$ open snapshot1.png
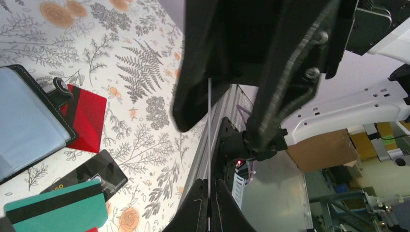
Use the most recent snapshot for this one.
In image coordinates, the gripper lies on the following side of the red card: right.
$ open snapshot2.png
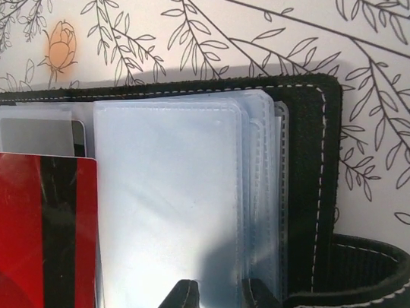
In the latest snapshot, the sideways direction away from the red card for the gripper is right.
